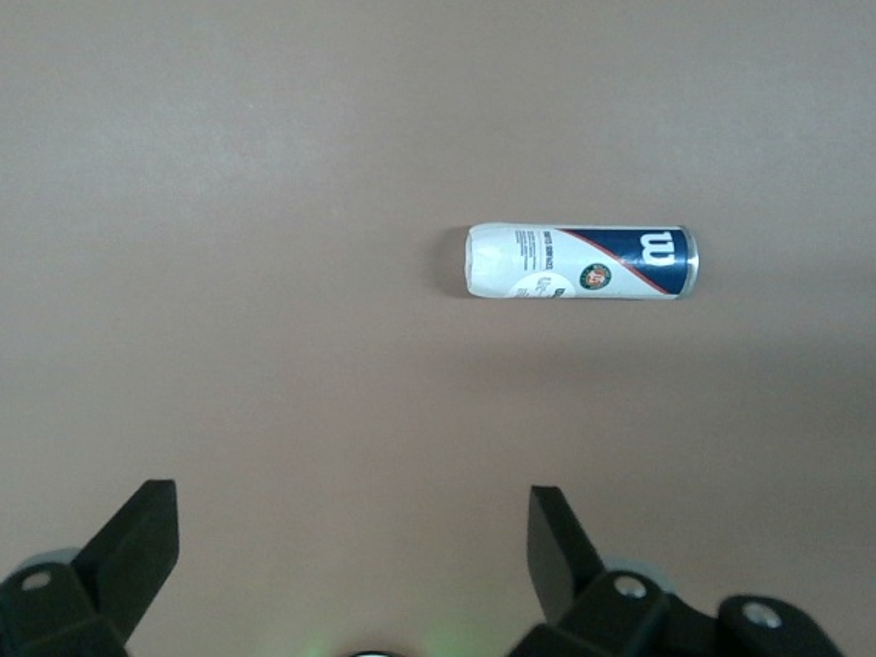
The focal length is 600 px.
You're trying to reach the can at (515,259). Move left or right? right
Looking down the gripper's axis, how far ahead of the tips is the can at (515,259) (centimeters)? 41.0 cm
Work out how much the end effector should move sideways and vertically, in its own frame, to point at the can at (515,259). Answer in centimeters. 12.7 cm right / 5.8 cm up
